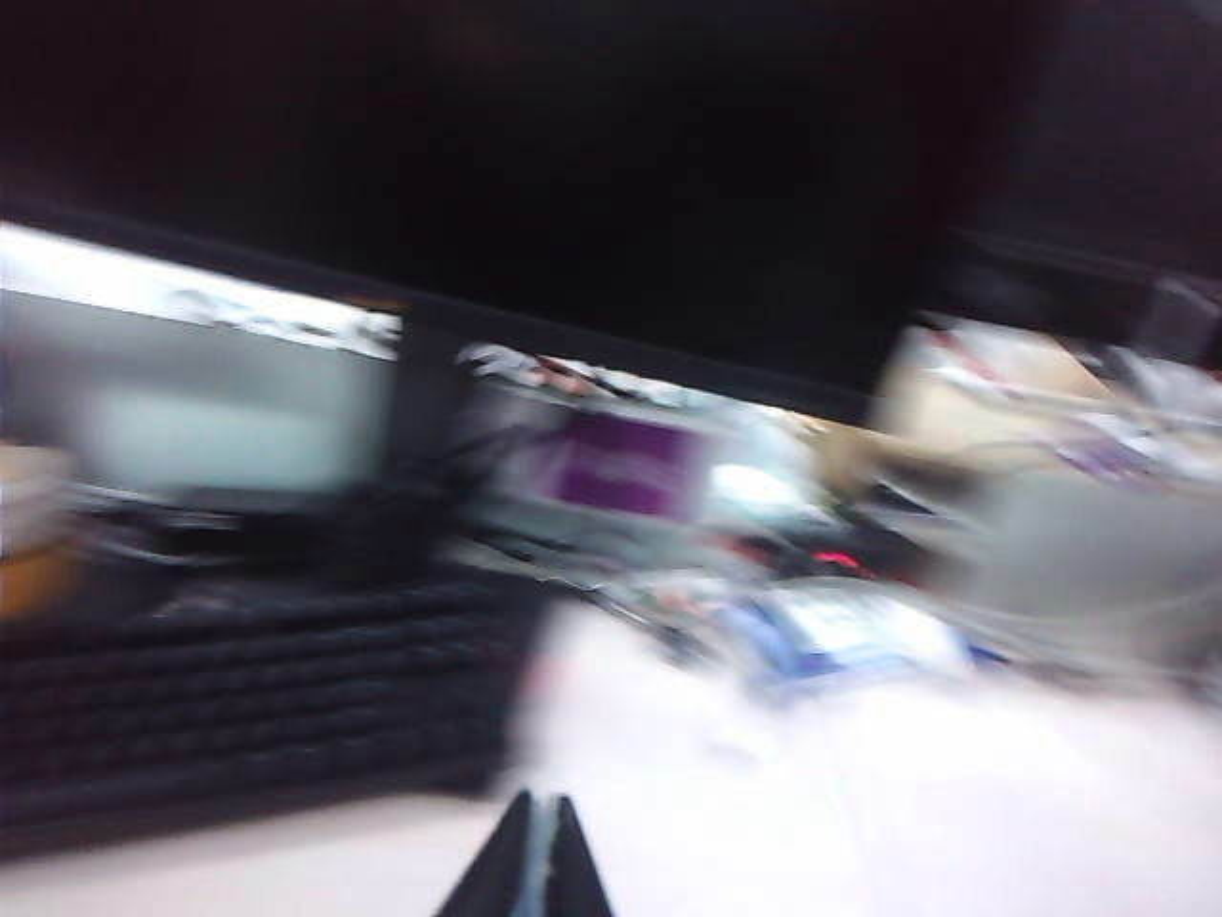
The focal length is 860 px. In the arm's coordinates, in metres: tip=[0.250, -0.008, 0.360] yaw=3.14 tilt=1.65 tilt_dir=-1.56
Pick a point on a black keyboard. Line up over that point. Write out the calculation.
Black keyboard: at (251, 690)
Spot straight below the gripper: below the image
Offset right in the image: about -0.165 m
Offset up in the image: about 0.316 m
Image right, in the arm's axes = (cos(yaw), sin(yaw)) = (cos(3.14), sin(3.14)) = (-1.000, 0.002)
Image up, in the arm's axes = (-sin(yaw), cos(yaw)) = (-0.002, -1.000)
Move = offset right * image right + offset up * image up = -0.165 * (-1.000, 0.002) + 0.316 * (-0.002, -1.000) = (0.164, -0.316) m
Goal = tip + move = (0.250, -0.008) + (0.164, -0.316) = (0.414, -0.324) m
Distance to move = sqrt(0.164^2 + (-0.316)^2) = 0.356 m
Already lined up (within 0.02 m)? 0.356 >= 0.02, so no
